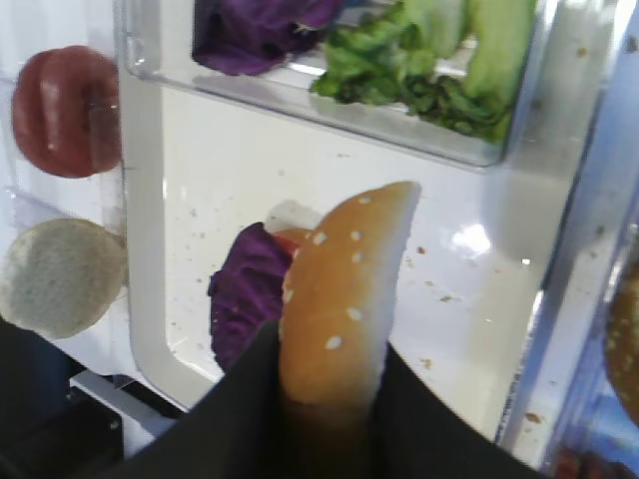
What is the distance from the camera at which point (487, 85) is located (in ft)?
0.623

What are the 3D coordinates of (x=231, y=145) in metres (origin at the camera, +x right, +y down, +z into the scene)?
(-0.054, -0.047, 0.291)

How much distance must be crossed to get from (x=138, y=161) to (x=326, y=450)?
10.82 inches

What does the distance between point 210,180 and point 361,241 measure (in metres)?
0.235

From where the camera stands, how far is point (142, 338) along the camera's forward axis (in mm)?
365

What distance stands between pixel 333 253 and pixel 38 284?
0.304m

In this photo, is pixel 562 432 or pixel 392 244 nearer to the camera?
pixel 392 244

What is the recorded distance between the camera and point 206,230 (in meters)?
0.323

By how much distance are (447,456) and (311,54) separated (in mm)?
209

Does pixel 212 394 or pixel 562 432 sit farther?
pixel 562 432

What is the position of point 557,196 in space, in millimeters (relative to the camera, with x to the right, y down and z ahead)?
(97, -12, 202)

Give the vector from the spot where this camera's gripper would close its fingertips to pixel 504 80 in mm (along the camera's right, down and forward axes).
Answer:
(70, -88, 67)

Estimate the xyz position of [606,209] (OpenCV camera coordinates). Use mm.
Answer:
(113, -6, 195)

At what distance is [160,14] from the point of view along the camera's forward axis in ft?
0.962

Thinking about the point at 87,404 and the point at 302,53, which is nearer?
the point at 302,53

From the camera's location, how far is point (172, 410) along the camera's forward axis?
507 mm

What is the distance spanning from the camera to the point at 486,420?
24.5 centimetres

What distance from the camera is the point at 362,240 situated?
9.0 centimetres

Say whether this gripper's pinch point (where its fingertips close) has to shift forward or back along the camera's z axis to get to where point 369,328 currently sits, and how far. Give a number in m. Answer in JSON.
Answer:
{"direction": "back", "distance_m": 0.035}

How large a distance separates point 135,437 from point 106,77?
37.1cm

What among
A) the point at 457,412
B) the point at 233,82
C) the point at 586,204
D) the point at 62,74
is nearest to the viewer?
the point at 586,204

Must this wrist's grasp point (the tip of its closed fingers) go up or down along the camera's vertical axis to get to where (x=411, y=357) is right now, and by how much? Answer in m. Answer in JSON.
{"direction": "down", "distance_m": 0.038}

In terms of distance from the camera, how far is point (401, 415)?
0.255 feet

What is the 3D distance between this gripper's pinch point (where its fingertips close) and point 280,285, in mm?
127

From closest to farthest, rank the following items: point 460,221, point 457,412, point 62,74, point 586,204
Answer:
point 586,204 → point 460,221 → point 457,412 → point 62,74

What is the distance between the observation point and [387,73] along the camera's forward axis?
0.215 meters

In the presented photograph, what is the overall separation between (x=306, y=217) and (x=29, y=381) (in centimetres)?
50.7
